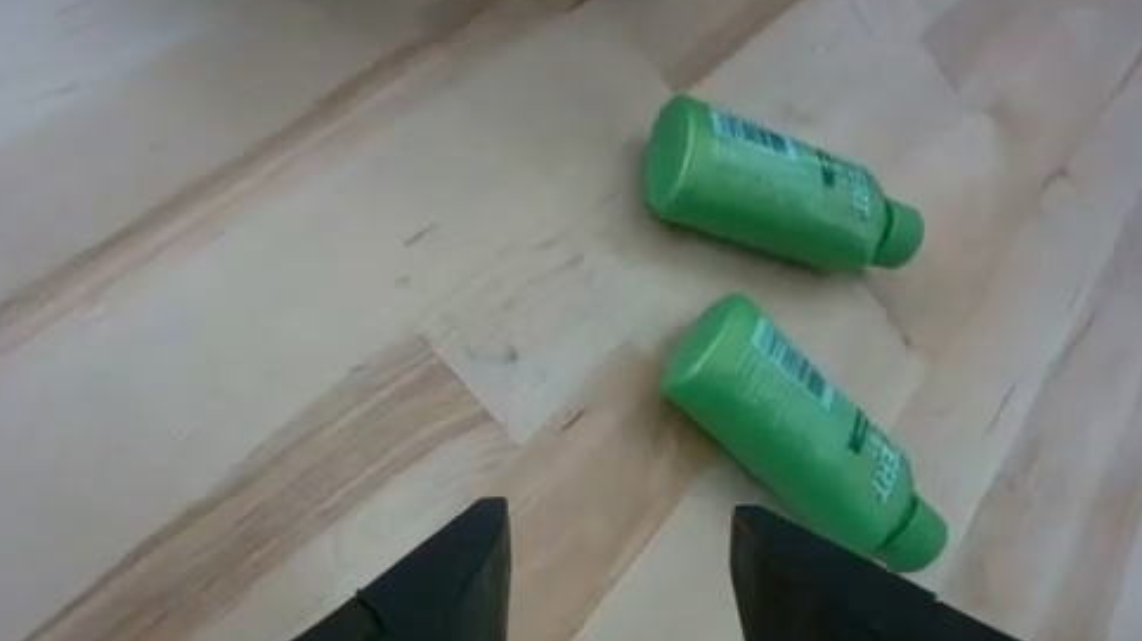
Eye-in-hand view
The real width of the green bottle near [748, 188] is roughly 1.3 in.
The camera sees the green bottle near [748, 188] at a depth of 8.8 in.
